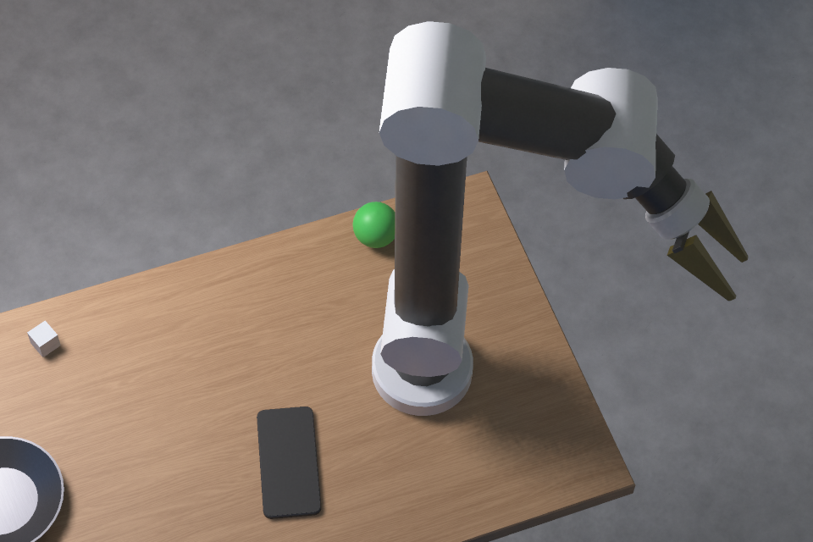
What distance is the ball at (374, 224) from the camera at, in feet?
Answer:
8.3
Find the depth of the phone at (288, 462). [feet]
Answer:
7.9
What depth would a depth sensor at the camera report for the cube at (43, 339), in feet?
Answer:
8.1
